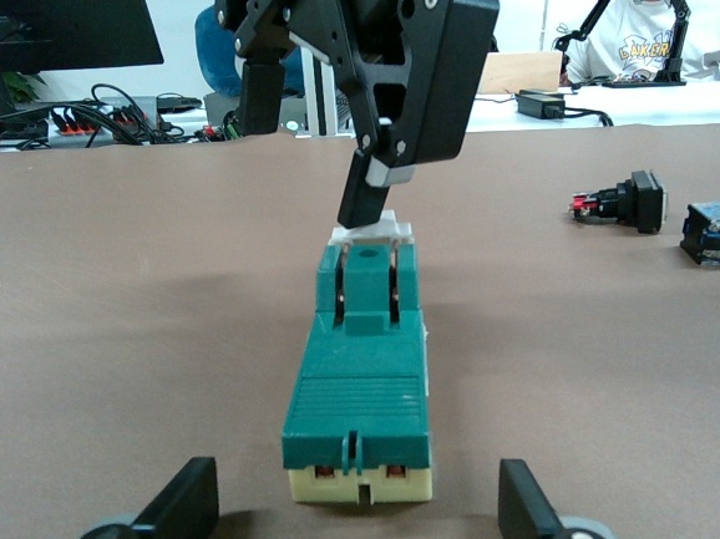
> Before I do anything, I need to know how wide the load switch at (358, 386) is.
4.3 centimeters
